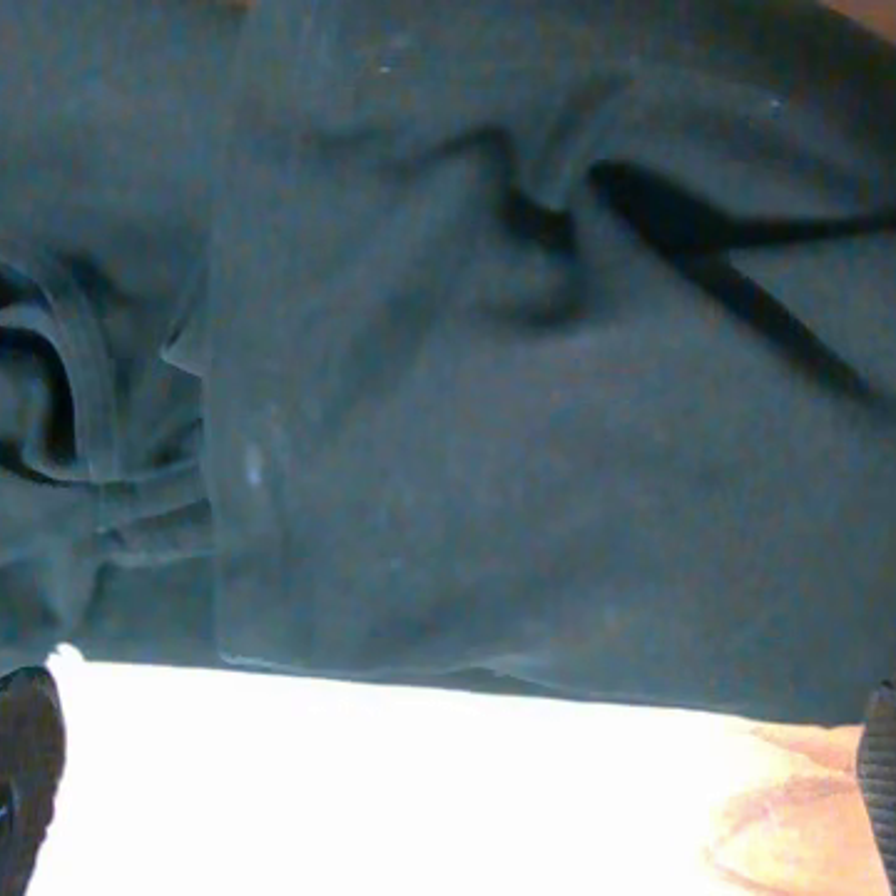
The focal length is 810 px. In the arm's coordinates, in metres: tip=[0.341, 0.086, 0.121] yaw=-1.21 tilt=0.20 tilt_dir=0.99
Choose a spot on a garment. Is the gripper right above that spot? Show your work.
Garment: pixel (302, 337)
Going straight down, the gripper lands at: (517, 472)
Error right in the picture ≈ -0.052 m
Error up in the picture ≈ 0.031 m
Picture right, in the arm's axes = (cos(yaw), sin(yaw)) = (cos(-1.21), sin(-1.21)) = (0.353, -0.936)
Picture up, in the arm's axes = (-sin(yaw), cos(yaw)) = (0.936, 0.353)
Move = error right × picture right + error up × picture up = -0.052 × (0.353, -0.936) + 0.031 × (0.936, 0.353) = (0.011, 0.060) m
Goal = tip + move = (0.341, 0.086) + (0.011, 0.060) = (0.352, 0.146) m
Length of the move = √(0.011² + 0.060²) = 0.061 m
Lined up (within 0.02 m)? 0.061 ≥ 0.02, so no
